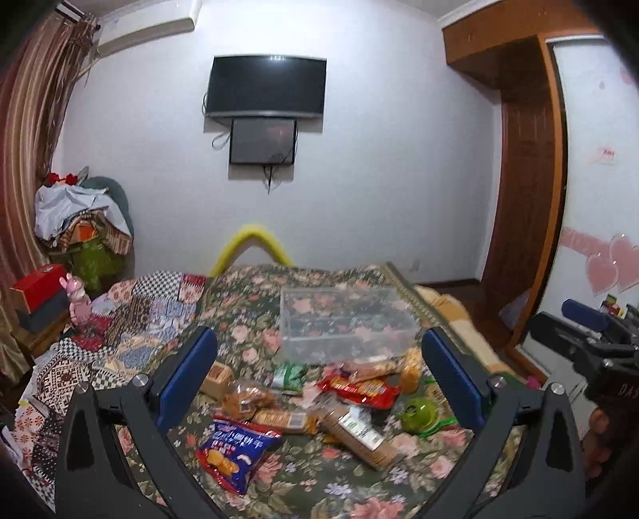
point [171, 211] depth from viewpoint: 139 cm.
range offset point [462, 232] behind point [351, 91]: 60 cm.
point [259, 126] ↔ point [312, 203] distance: 61 cm.
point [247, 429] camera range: 25 cm.
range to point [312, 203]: 159 cm.
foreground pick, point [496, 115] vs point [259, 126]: Point [259, 126].
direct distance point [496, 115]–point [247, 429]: 280 cm.
